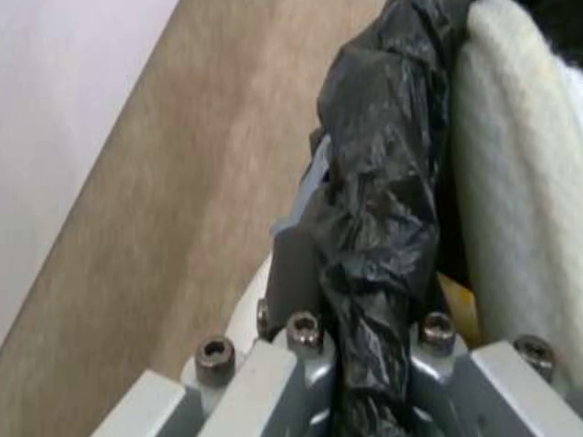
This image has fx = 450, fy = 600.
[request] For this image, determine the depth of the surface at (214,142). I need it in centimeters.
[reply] Around 60.8 centimeters.
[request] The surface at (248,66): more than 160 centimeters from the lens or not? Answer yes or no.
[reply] No.
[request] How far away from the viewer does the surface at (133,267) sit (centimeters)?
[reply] Around 51.5 centimeters.
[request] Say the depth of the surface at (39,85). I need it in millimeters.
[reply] Around 363 millimeters.
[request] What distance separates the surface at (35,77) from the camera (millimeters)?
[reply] Around 355 millimeters.
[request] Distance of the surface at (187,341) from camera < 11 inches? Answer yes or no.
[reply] No.
